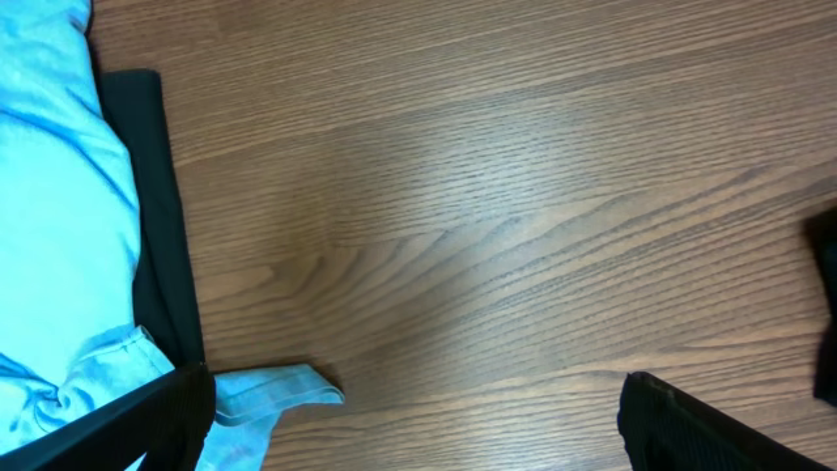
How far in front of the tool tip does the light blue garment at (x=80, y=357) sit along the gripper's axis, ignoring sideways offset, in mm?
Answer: 154 mm
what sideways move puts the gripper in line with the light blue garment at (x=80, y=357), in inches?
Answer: 9.3 in left
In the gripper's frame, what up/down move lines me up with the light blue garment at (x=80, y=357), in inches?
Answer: 5.2 in down
